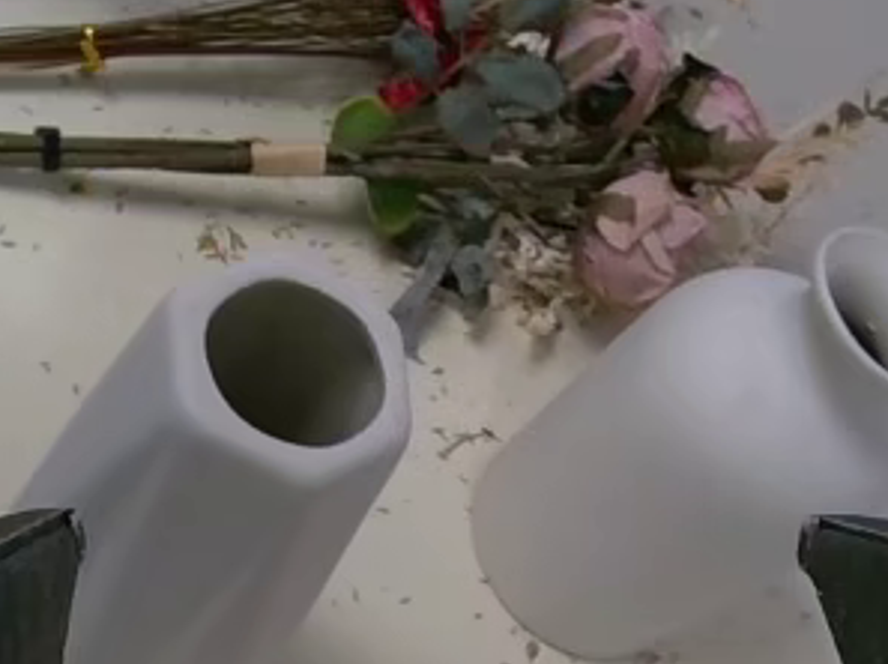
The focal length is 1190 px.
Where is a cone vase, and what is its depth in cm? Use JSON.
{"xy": [210, 518], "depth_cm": 18.4}
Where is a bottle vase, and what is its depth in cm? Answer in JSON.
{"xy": [713, 447], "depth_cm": 27.5}
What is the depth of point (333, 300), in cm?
19.2
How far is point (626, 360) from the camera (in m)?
0.301
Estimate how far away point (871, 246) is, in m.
0.274
